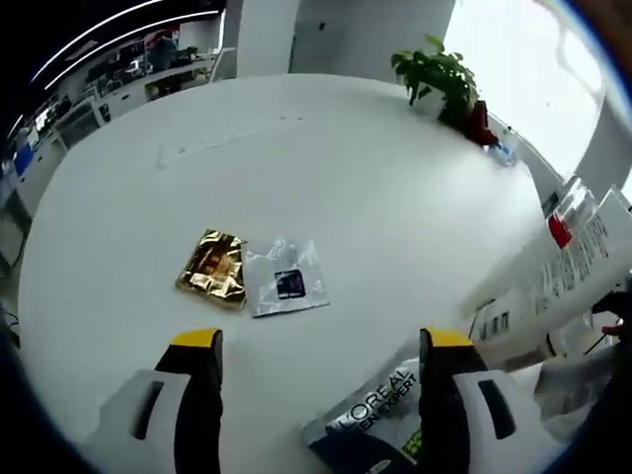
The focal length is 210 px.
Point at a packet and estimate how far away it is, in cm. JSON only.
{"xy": [281, 274], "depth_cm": 16.6}
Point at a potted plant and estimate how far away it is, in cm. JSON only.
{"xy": [425, 78], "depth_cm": 52.5}
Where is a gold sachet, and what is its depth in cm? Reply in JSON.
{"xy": [211, 274], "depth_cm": 15.3}
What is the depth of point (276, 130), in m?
0.322
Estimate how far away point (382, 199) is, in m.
0.245
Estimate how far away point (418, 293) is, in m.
0.173
